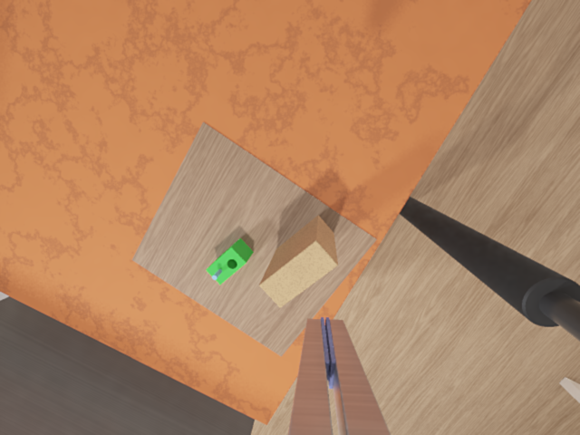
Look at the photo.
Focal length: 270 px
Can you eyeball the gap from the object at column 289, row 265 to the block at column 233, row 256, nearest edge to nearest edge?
43 mm.

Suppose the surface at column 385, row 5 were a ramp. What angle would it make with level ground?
0°.

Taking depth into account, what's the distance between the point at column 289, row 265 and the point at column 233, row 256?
139 mm.

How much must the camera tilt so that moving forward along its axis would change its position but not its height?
75°.

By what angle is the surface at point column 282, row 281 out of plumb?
90°.

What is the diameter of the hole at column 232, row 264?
18 mm.

